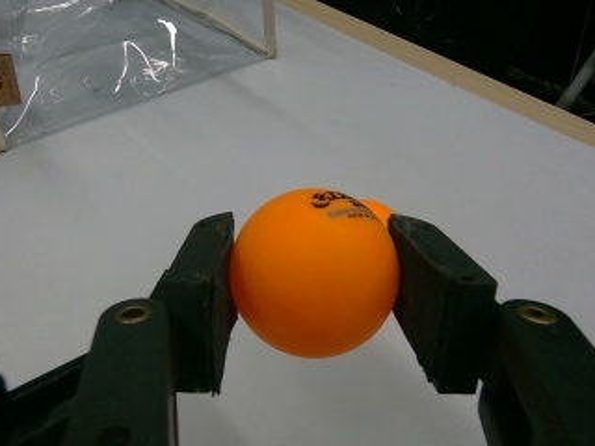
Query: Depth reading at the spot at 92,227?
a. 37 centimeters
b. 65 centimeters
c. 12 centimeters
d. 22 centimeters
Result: d.
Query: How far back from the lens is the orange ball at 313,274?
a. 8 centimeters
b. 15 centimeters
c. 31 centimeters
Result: a.
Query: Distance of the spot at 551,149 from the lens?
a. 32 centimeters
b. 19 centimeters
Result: a.
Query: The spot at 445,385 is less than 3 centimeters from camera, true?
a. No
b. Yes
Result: a.
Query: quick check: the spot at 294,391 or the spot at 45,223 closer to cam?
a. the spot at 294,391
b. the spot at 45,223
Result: a.
